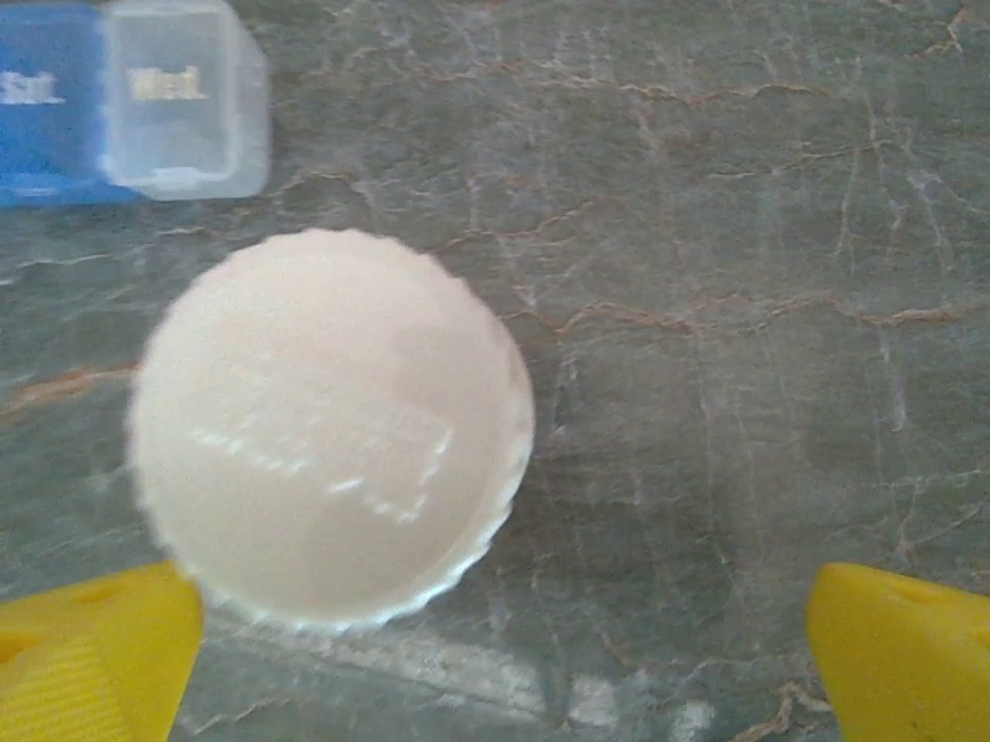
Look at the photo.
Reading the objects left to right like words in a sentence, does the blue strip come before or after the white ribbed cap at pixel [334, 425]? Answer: Before
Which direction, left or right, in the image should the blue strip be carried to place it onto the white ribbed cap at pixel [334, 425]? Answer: Right
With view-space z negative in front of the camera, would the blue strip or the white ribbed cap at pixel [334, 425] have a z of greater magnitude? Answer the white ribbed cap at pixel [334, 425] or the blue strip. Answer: The blue strip
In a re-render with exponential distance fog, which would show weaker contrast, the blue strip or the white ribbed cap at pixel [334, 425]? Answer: The blue strip
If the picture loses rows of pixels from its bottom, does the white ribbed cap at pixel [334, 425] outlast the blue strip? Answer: No
